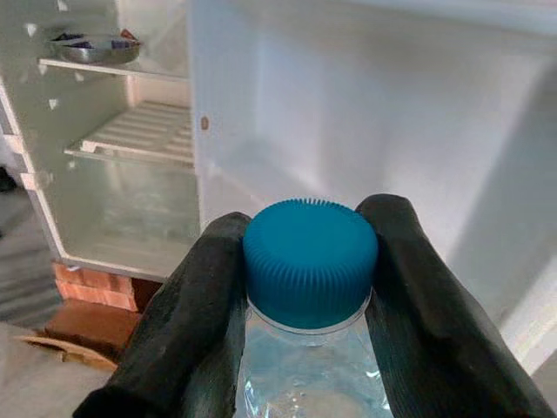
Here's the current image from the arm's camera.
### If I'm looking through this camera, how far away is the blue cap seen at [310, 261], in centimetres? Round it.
That's 7cm.

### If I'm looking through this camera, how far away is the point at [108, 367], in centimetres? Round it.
That's 81cm.

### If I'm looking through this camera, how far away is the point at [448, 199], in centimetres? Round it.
That's 26cm.

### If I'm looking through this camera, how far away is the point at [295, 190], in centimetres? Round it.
That's 38cm.

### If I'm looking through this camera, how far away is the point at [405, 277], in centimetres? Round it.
That's 6cm.

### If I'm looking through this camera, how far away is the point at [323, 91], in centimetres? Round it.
That's 32cm.

